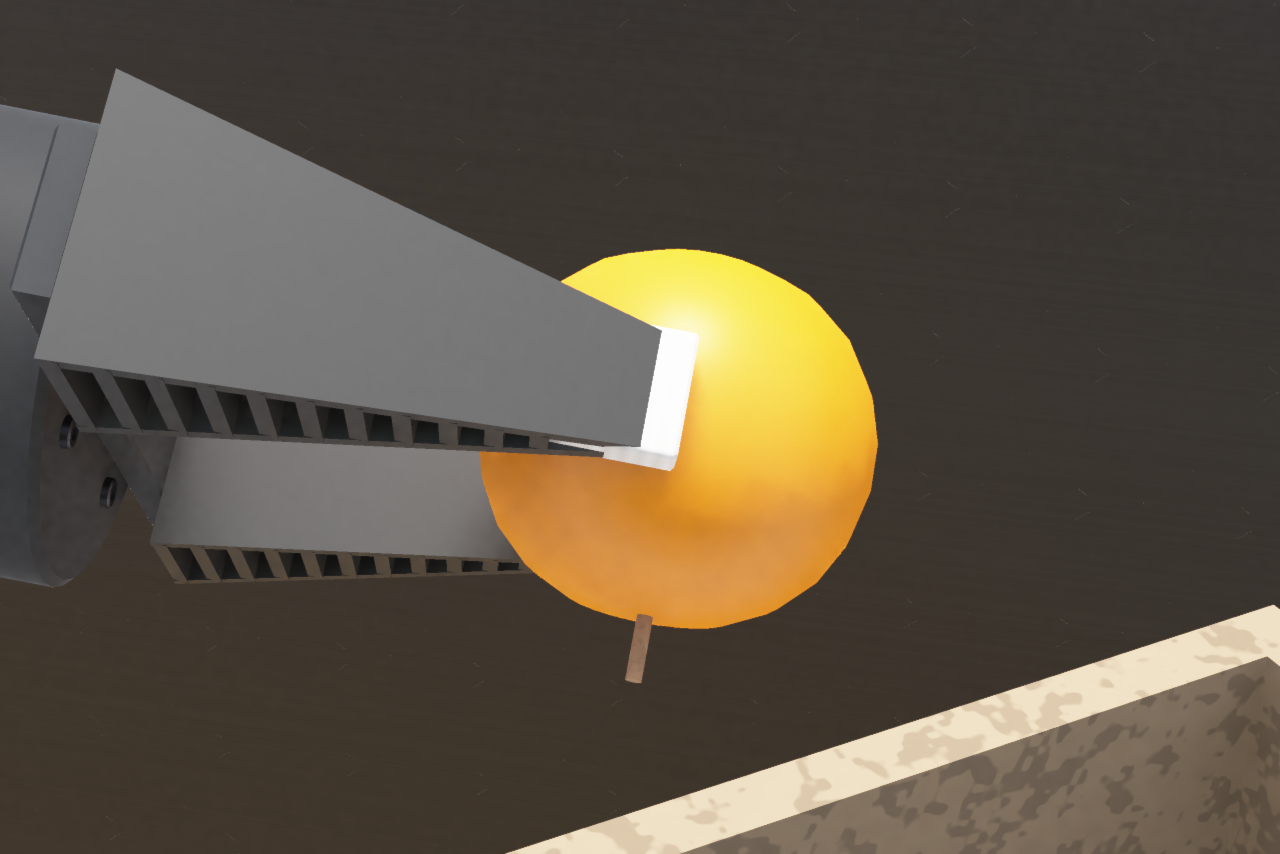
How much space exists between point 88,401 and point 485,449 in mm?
54

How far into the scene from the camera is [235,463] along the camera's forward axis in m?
0.356

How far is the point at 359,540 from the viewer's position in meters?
0.354

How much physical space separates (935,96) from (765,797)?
18.04 inches

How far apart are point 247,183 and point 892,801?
138mm

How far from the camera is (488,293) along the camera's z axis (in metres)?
0.285

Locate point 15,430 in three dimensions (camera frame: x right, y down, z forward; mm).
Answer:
(-87, 0, 292)

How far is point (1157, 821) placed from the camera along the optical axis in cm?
19.7

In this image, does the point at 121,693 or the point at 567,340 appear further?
the point at 121,693

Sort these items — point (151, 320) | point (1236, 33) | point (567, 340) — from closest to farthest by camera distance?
1. point (151, 320)
2. point (567, 340)
3. point (1236, 33)

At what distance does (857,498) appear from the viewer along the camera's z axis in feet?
1.042

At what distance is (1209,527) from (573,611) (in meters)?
0.216

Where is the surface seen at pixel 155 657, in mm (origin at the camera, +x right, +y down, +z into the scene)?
(-180, 86, 777)

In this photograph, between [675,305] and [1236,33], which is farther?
[1236,33]

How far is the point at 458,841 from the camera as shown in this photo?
793 millimetres

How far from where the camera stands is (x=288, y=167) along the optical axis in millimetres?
278

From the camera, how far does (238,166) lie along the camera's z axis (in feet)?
0.903

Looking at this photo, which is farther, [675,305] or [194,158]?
[675,305]

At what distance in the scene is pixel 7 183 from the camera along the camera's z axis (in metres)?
0.298

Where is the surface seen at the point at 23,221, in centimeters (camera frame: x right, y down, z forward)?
(-8.7, -2.9, 29.5)

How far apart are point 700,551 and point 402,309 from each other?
0.190 feet

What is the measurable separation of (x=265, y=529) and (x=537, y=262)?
12.49 inches

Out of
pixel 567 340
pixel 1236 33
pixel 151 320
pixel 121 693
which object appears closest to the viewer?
pixel 151 320
